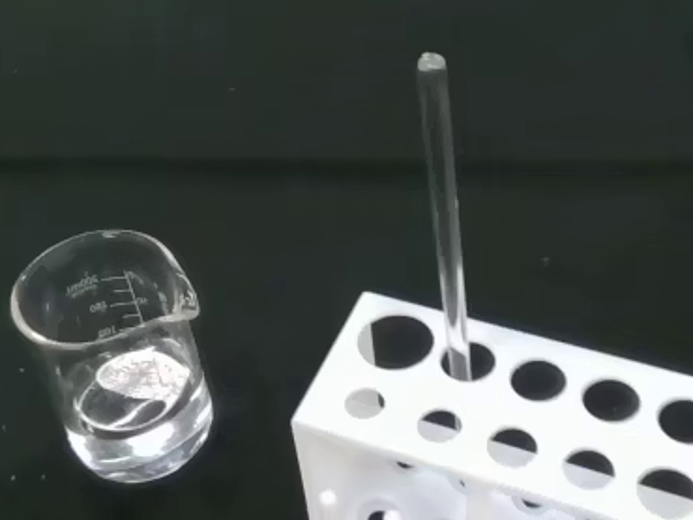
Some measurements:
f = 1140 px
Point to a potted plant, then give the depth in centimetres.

I'd need a view that shows the potted plant, and this one doesn't.

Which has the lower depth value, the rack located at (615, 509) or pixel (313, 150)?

The rack located at (615, 509)

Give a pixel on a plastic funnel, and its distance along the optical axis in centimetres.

This image doesn't seem to have a plastic funnel in it.

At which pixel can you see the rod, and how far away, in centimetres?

(444, 217), 37 centimetres

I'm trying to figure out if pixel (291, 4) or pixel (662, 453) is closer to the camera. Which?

Pixel (662, 453)

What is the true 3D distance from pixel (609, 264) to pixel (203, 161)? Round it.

25 centimetres

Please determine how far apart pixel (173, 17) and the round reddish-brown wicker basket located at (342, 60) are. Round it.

I don't see the round reddish-brown wicker basket anywhere in the frame.

